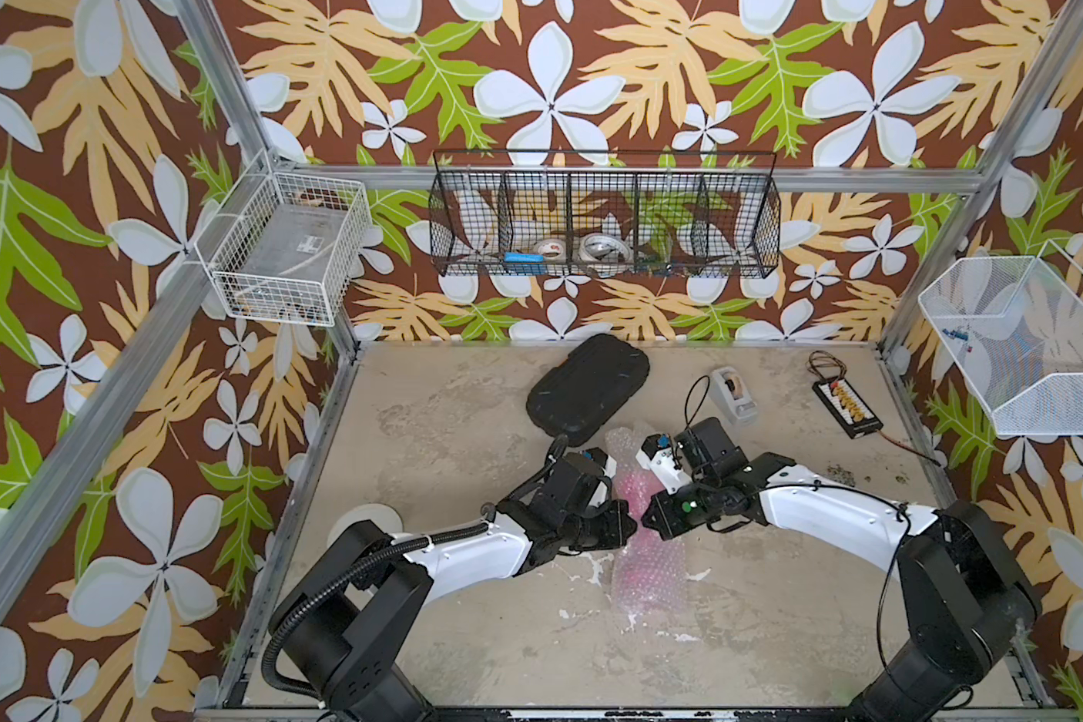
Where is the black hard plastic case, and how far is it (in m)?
(575, 393), 1.104 m
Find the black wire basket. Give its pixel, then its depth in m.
(504, 213), 0.983 m
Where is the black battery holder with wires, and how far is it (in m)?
(827, 372), 1.152 m
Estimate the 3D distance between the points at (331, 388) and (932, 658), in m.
1.154
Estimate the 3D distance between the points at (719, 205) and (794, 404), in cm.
42.3
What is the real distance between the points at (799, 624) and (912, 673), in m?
0.313
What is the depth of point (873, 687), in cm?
63.3
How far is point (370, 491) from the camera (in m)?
0.994
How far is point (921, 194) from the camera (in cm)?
99.9
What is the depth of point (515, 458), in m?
1.047
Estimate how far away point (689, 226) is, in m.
1.012
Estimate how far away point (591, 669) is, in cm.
82.1
